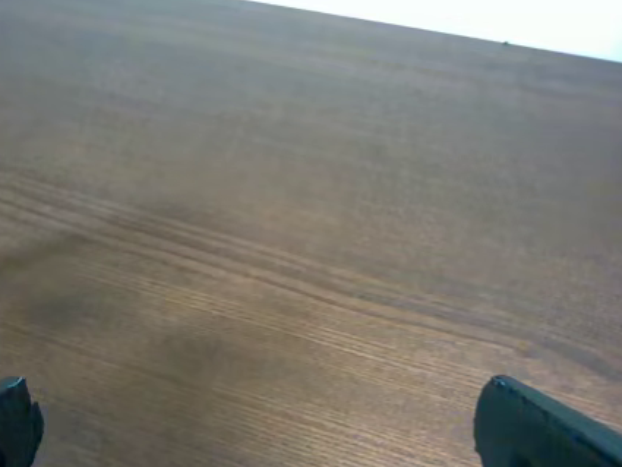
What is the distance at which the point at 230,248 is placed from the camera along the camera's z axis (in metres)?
0.30

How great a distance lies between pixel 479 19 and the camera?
21.84 inches

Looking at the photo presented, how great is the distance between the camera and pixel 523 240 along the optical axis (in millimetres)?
338

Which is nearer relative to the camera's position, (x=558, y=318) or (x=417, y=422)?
(x=417, y=422)

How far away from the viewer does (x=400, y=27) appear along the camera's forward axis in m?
0.57

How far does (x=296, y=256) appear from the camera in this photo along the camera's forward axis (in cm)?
30.0

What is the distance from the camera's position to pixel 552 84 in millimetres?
507

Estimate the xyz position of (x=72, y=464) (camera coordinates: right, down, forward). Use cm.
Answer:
(-10.5, 10.2, 19.8)

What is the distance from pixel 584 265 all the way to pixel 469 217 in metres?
0.08

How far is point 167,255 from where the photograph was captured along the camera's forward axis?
28.6cm

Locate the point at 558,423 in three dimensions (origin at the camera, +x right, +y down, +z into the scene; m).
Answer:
(0.038, 0.029, 0.078)

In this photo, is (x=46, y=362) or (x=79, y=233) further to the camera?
(x=79, y=233)

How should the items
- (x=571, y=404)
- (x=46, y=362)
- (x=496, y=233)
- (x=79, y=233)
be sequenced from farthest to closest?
(x=496, y=233) > (x=79, y=233) > (x=571, y=404) > (x=46, y=362)

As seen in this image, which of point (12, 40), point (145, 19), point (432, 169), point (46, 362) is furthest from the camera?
point (145, 19)

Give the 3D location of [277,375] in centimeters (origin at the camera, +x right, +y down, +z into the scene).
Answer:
(-1.8, 7.2, 24.3)

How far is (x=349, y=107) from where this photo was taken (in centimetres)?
43.1

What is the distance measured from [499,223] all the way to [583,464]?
294mm

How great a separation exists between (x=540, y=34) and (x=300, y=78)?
0.29 meters

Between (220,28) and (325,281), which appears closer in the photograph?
(325,281)

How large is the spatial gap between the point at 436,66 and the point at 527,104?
3.78 inches

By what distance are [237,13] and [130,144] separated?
27.2 centimetres

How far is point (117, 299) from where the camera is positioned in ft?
0.85

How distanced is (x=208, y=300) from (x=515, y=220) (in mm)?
223
